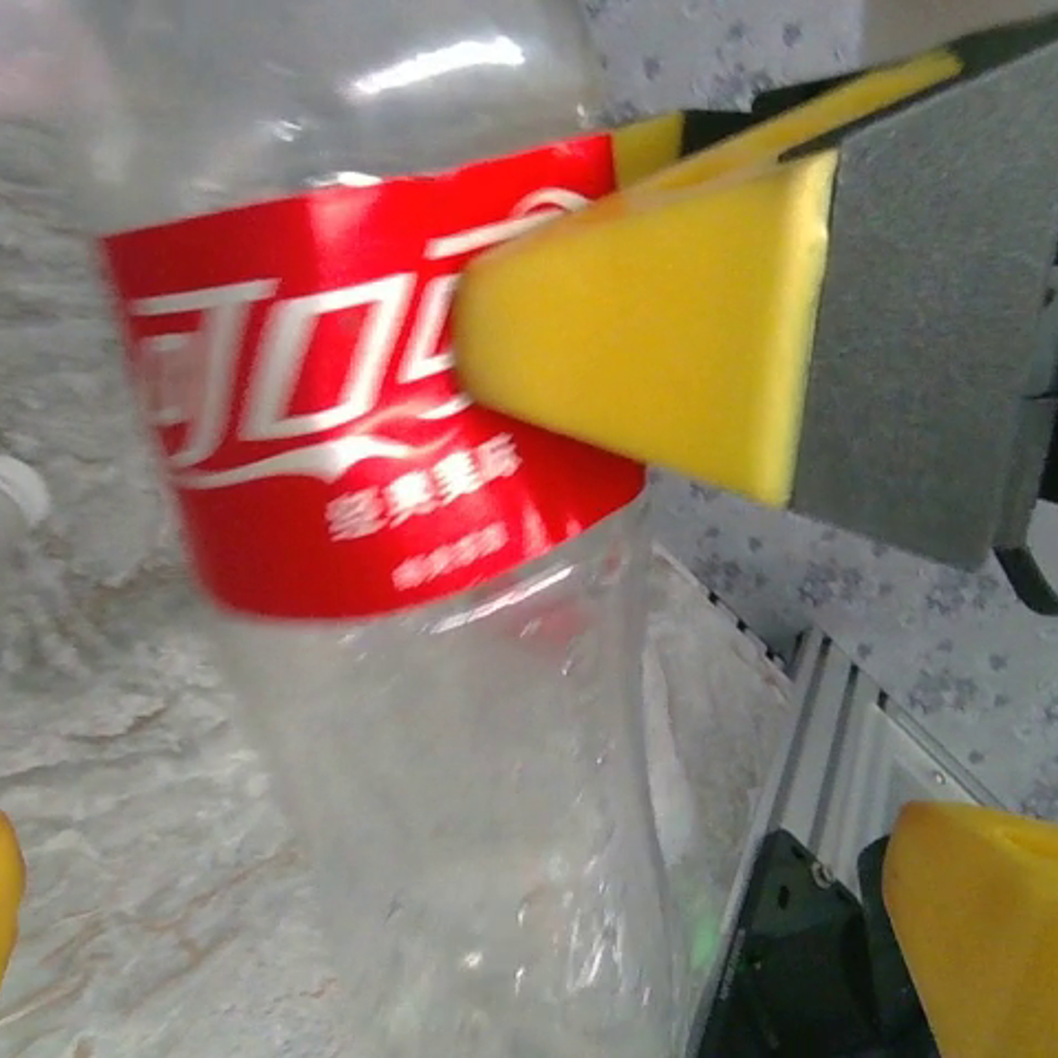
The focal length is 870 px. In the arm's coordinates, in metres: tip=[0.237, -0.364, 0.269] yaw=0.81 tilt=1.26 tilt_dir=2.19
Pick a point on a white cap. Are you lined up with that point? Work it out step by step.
White cap: pixel (12, 474)
Spot straight below the gripper: below the image
Gap right in the image ≈ -0.077 m
Gap up in the image ≈ 0.206 m
Image right, in the arm's axes = (cos(yaw), sin(yaw)) = (cos(0.81), sin(0.81)) = (0.689, 0.724)
Image up, in the arm's axes = (-sin(yaw), cos(yaw)) = (-0.724, 0.689)
Move = gap right · image right + gap up · image up = -0.077 · (0.689, 0.724) + 0.206 · (-0.724, 0.689) = (-0.202, 0.086) m
Target = tip + move = (0.237, -0.364) + (-0.202, 0.086) = (0.035, -0.278) m
Length of the move = √((-0.202)² + 0.086²) = 0.220 m
Lined up (within 0.02 m)? 0.220 ≥ 0.02, so no
